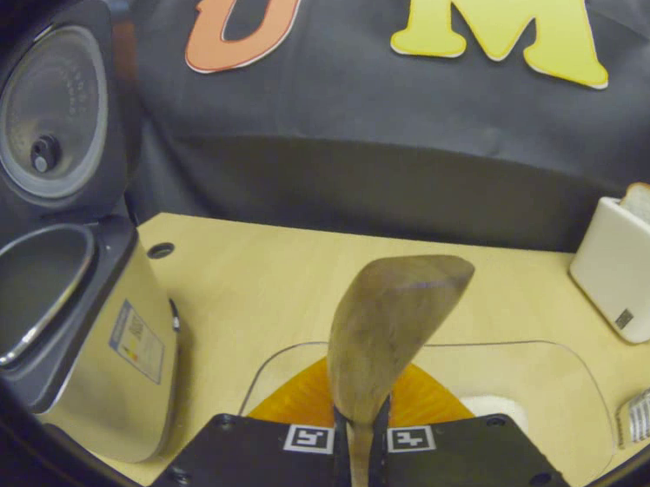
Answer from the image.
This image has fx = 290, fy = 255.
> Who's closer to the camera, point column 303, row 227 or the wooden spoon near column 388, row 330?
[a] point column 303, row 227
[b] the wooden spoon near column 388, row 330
b
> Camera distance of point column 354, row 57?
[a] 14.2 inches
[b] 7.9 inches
a
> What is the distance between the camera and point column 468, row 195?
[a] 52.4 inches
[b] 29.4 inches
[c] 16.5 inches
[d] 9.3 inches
c
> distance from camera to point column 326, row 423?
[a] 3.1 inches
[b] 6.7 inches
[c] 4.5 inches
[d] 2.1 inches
a
